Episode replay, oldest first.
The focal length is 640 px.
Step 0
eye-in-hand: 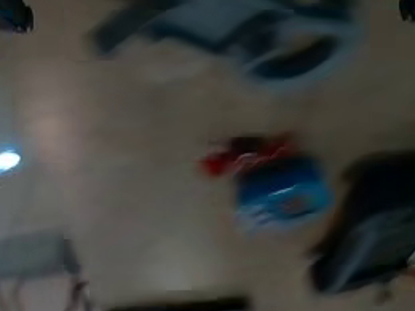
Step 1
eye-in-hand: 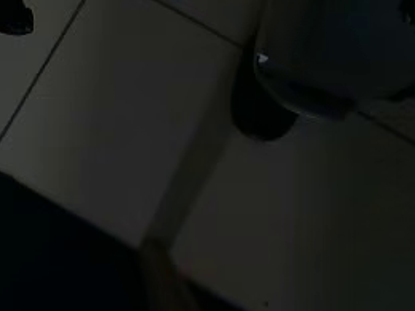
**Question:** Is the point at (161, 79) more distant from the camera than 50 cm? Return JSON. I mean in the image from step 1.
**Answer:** {"answer": true}

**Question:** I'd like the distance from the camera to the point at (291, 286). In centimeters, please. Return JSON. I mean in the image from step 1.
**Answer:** {"answer_cm": 67.0}

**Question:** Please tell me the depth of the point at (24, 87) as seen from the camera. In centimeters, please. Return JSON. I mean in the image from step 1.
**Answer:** {"answer_cm": 65.3}

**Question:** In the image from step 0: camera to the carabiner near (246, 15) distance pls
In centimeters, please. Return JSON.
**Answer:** {"answer_cm": 27.5}

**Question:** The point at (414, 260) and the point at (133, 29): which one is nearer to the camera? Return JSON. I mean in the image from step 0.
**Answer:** {"answer": "point at (133, 29)"}

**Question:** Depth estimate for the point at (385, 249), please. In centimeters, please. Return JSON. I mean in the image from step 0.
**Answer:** {"answer_cm": 54.3}

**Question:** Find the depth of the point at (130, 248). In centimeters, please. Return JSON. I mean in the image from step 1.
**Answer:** {"answer_cm": 65.3}

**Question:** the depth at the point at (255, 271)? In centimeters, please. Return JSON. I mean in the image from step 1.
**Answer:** {"answer_cm": 66.8}

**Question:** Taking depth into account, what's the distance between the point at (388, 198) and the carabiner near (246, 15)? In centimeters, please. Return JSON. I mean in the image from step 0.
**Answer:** {"answer_cm": 24.7}

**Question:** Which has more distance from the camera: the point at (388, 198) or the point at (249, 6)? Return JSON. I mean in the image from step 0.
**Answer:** {"answer": "point at (388, 198)"}

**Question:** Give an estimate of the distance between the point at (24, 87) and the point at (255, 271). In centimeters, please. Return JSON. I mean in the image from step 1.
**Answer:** {"answer_cm": 31.0}

